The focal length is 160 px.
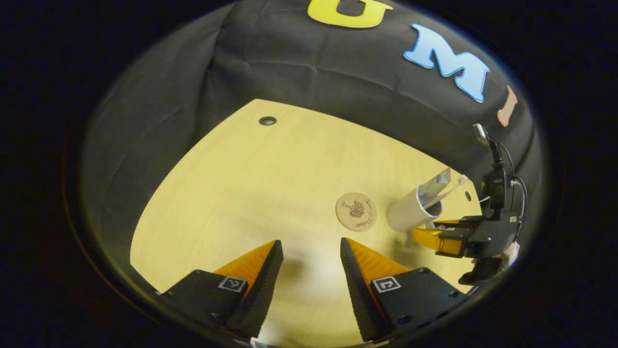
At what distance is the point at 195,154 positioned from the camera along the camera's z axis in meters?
0.327

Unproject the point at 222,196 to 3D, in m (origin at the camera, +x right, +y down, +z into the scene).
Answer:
(-0.179, 0.046, 0.279)

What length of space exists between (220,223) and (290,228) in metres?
0.135

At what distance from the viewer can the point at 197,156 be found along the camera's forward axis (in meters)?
0.324

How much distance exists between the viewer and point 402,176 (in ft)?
1.328

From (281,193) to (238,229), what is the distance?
12.0cm

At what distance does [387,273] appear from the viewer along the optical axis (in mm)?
75

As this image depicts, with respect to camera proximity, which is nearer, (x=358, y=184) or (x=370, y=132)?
(x=358, y=184)

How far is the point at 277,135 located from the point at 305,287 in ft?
1.374

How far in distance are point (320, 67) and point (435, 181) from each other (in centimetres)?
50.8

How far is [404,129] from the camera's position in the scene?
50.5 cm

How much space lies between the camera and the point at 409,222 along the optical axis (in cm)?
25.0

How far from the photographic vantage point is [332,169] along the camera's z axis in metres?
0.371

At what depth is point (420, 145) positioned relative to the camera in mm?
528

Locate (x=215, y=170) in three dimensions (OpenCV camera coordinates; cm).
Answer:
(-22.2, -1.8, 31.1)

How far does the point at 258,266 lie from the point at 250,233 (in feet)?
0.586

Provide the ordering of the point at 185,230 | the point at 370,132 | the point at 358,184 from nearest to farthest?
the point at 185,230 < the point at 358,184 < the point at 370,132

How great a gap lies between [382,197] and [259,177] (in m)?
0.292

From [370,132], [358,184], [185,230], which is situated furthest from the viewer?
[370,132]

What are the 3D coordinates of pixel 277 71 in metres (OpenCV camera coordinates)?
(-0.123, -0.446, 0.441)

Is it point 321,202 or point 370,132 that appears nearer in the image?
point 321,202

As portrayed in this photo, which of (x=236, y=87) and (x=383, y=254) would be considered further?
(x=236, y=87)

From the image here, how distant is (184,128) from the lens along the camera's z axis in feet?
1.641
